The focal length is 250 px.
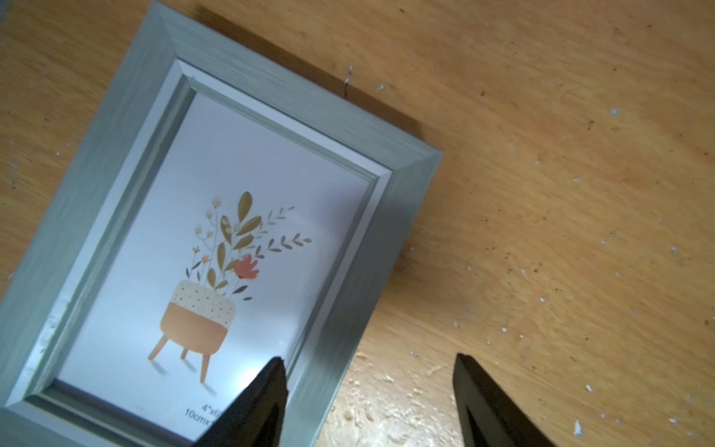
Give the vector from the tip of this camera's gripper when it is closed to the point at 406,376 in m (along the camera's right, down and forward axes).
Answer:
(0.023, 0.024, 0.036)

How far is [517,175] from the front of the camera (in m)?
0.138

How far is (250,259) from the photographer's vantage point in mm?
125

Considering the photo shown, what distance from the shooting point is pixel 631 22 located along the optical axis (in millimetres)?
143

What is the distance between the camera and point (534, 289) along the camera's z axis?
137 mm

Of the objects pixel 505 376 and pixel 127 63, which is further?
pixel 505 376

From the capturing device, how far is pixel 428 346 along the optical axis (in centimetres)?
13.2

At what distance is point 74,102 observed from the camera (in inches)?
4.98

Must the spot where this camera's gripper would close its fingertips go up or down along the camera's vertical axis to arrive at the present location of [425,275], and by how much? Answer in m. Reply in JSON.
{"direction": "up", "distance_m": 0.025}

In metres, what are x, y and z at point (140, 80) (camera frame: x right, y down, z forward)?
(-0.101, -0.061, 0.113)

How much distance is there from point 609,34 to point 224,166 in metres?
0.222

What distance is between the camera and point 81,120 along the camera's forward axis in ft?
0.414

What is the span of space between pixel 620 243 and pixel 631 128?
0.062 meters

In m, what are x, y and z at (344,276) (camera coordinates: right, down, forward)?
(-0.009, 0.025, 0.124)

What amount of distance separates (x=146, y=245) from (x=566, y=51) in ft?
0.794

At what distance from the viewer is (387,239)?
12.4 centimetres

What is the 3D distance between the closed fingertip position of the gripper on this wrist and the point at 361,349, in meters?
0.036

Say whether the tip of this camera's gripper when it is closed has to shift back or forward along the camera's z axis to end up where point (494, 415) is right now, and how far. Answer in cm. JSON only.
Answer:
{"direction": "back", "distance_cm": 2.8}

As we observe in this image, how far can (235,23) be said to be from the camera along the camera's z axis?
0.429 feet

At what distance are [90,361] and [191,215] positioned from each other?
79 mm

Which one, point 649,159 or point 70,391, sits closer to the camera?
point 70,391

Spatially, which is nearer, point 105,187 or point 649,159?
point 105,187

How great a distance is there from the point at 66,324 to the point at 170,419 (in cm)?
6.3

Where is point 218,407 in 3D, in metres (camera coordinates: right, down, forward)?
(-0.070, 0.084, 0.122)

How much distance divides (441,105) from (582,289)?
0.405ft
